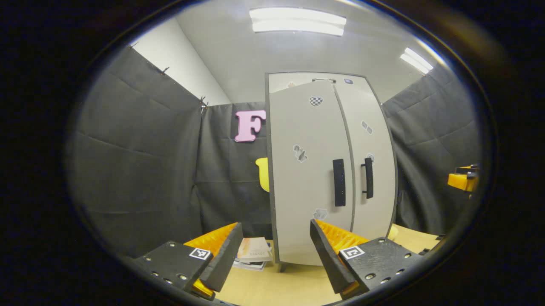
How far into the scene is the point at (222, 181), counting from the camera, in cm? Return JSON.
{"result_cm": 102.9}
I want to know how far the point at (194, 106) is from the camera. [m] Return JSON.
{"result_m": 1.121}
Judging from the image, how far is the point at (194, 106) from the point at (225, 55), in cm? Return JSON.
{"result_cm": 138.7}
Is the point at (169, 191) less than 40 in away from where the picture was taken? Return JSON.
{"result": true}
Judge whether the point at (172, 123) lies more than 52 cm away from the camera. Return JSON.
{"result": true}
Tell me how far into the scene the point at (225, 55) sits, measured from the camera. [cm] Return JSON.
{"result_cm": 156.5}
